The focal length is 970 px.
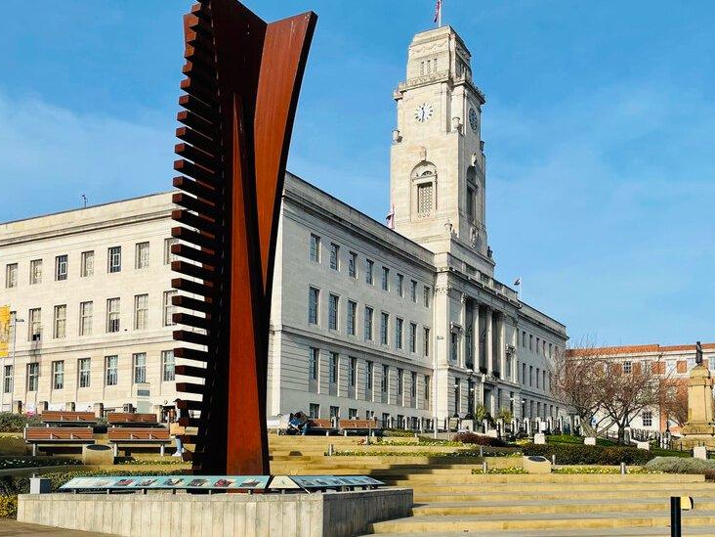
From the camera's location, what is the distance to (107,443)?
31.5 m

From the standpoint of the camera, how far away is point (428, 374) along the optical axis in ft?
236

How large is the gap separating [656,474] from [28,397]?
1716 inches

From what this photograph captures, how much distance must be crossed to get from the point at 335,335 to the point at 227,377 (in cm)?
4077

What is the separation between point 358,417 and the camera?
197ft

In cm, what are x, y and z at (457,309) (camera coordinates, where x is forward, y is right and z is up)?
(7603, 786, -322)

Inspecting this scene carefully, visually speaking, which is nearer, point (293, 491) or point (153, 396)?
point (293, 491)

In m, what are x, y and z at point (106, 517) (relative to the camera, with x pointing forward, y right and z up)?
(16.23, -4.14, -4.12)

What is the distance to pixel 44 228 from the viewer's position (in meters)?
60.5

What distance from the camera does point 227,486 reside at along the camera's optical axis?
15.8 m

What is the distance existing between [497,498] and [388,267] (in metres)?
45.8

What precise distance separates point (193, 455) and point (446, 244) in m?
59.7

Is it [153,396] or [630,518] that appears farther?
[153,396]

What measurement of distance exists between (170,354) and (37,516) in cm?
3808

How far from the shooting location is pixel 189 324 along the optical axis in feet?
55.4

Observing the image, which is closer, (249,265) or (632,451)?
(249,265)

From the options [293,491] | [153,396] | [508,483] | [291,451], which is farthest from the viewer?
[153,396]

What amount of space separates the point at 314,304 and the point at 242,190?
38512 mm

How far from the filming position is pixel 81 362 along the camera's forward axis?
5816cm

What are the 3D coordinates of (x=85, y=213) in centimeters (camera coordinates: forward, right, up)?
(5875, -1627, 327)

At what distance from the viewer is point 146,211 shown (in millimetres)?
56072

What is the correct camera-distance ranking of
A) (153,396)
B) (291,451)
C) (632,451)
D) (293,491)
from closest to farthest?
1. (293,491)
2. (291,451)
3. (632,451)
4. (153,396)

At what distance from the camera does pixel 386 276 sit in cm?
6622
